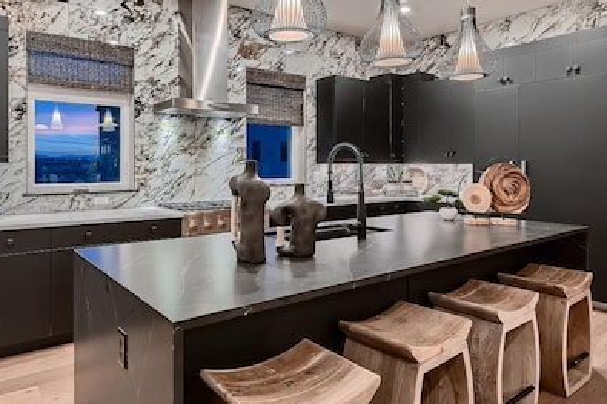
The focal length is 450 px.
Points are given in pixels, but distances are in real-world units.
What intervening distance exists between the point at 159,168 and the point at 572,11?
4.49 meters

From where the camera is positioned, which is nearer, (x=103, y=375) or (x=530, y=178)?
(x=103, y=375)

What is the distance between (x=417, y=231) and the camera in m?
2.75

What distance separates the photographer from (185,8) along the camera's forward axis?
12.9 ft

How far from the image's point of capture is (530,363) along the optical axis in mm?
2552

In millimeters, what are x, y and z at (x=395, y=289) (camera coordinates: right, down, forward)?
(416, 397, 2216)

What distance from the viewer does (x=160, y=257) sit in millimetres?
1878

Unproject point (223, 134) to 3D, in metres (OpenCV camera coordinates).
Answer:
(-0.84, -0.71, 4.55)

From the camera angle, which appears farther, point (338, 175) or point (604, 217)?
point (338, 175)

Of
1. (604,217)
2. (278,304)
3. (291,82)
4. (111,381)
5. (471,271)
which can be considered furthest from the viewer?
(291,82)

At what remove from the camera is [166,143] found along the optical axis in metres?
4.13

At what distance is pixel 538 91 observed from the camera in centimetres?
450

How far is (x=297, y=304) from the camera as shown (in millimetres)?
1780

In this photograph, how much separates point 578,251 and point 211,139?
3.13 metres

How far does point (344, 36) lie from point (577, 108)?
2733 mm

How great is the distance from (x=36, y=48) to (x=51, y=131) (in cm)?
68

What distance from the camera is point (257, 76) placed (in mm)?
4821

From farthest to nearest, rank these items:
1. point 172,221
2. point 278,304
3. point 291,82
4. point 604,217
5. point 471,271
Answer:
point 291,82 → point 604,217 → point 172,221 → point 471,271 → point 278,304

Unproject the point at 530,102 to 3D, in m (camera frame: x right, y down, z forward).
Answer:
(2.18, -0.99, 4.56)

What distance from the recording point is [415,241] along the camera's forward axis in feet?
7.83

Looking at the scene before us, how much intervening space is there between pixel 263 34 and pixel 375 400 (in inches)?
64.1

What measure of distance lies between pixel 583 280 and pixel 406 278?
4.05 ft

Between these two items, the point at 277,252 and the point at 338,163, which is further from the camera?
the point at 338,163
